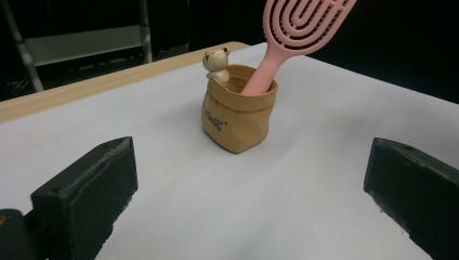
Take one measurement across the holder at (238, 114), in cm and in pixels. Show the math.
Physical size: about 10.3 cm
Edges: (228, 149), (247, 66)
Size in the image = sqrt((247 - 228)^2 + (149 - 66)^2) = 85 px
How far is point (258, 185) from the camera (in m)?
0.240
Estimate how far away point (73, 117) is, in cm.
29.4
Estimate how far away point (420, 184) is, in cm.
6.1
